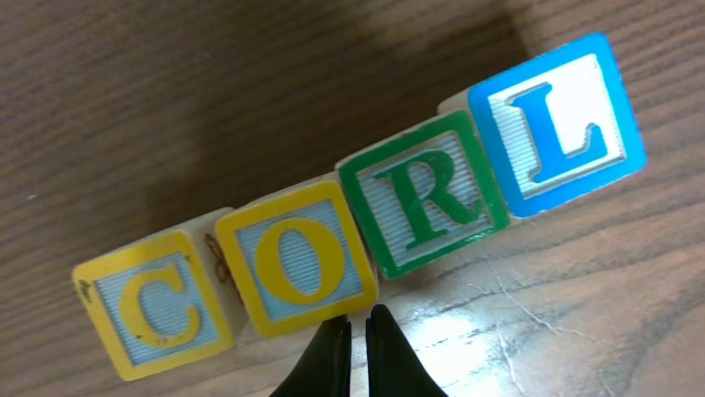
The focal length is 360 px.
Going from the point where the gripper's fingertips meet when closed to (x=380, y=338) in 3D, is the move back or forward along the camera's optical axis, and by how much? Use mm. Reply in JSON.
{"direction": "back", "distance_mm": 19}

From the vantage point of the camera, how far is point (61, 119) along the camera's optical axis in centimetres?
10.5

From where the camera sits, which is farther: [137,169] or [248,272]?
[137,169]

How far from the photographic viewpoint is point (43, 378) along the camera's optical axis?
118 millimetres

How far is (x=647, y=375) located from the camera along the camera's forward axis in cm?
11.3

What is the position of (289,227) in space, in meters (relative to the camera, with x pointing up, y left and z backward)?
(-0.006, 0.014, -0.077)

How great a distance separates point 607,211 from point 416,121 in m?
0.063

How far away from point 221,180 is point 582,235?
0.109 meters

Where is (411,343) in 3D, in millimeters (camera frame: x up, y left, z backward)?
(-46, -18, -113)

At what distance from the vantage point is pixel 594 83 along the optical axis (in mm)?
71

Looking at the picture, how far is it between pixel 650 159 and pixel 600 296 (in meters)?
0.043

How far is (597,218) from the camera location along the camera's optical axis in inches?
4.16

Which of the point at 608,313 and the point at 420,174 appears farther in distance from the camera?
the point at 608,313

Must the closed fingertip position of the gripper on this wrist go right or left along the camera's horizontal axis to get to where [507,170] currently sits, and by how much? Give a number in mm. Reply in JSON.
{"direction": "right", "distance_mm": 32}

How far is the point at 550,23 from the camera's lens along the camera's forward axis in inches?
3.85

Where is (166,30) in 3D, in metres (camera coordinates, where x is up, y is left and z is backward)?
(0.048, 0.053, -0.100)

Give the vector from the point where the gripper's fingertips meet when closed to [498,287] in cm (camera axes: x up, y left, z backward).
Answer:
(0.7, -4.5, -1.5)

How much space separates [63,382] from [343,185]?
0.398 feet

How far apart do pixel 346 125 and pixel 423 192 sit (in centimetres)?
3.8

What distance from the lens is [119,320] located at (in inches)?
3.24

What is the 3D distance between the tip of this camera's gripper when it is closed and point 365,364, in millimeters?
29

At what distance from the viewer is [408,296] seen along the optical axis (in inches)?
4.36

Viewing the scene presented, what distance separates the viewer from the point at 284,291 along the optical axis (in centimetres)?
7.9

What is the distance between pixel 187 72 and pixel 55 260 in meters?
0.073
